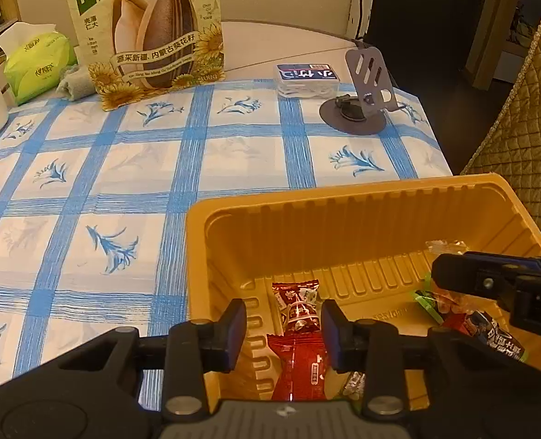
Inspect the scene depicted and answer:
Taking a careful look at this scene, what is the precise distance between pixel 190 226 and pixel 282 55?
0.449 m

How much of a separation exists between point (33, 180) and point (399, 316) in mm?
426

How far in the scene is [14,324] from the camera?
0.767 feet

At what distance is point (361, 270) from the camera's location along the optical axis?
0.924 ft

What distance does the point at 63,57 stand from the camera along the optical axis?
1.599ft

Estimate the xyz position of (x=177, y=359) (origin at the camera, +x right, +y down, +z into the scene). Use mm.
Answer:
(-23, 34, 77)

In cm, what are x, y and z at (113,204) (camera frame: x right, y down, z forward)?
(-16.0, -1.5, 32.6)

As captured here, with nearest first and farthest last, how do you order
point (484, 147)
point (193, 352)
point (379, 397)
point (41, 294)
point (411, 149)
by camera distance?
point (379, 397) < point (193, 352) < point (41, 294) < point (411, 149) < point (484, 147)

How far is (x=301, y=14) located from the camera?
38.53 inches

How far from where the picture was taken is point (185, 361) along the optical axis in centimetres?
7.7

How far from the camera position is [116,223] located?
1.018 feet

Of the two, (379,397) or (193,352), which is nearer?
(379,397)

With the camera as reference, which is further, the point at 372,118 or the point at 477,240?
the point at 372,118

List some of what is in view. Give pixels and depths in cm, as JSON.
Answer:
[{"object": "yellow tray", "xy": [341, 203], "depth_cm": 24.8}, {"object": "red snack packet", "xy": [300, 346], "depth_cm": 21.0}]

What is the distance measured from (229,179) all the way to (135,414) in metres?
0.305

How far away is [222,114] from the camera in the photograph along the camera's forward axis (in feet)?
1.401

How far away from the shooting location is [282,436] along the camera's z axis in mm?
52

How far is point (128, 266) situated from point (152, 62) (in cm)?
29.5
